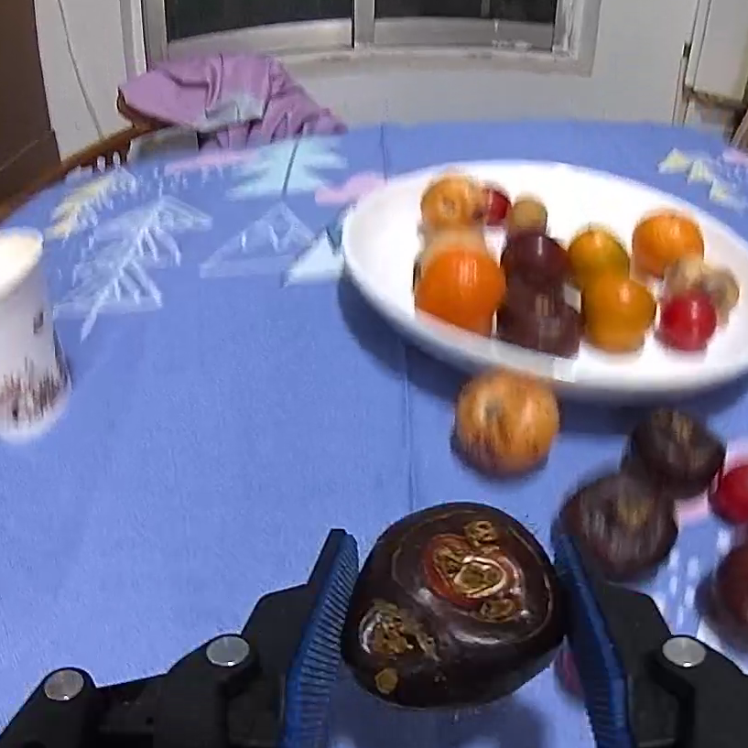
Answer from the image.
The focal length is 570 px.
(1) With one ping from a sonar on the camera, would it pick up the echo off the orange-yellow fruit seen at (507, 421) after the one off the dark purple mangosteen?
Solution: Yes
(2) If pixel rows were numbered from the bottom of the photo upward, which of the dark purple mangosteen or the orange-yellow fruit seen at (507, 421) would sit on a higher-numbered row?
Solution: The orange-yellow fruit
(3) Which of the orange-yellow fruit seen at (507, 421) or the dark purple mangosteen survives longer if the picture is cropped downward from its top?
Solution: The dark purple mangosteen
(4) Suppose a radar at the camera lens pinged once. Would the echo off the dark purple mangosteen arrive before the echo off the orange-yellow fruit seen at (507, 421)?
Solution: Yes
